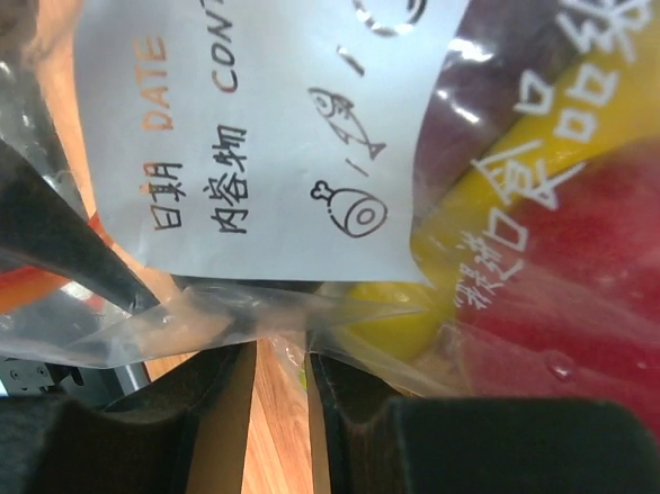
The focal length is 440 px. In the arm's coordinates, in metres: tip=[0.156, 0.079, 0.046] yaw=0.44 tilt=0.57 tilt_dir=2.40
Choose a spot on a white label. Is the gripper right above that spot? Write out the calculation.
White label: pixel (287, 135)
Where the gripper would land: (304, 285)
Offset right in the image ~ 0.018 m (measured parallel to the ground, though from here the point appears left of the landing spot)
Offset up in the image ~ 0.064 m
Image right, in the arm's axes = (cos(yaw), sin(yaw)) = (cos(0.44), sin(0.44)) = (0.905, 0.426)
Image up, in the arm's axes = (-sin(yaw), cos(yaw)) = (-0.426, 0.905)
Move = offset right * image right + offset up * image up = 0.018 * (0.905, 0.426) + 0.064 * (-0.426, 0.905) = (-0.011, 0.066) m
New position = tip + move = (0.156, 0.079) + (-0.011, 0.066) = (0.145, 0.145) m
Length of the move = sqrt((-0.011)**2 + 0.066**2) = 0.067 m
Lined up (within 0.02 m)? 0.067 >= 0.02, so no
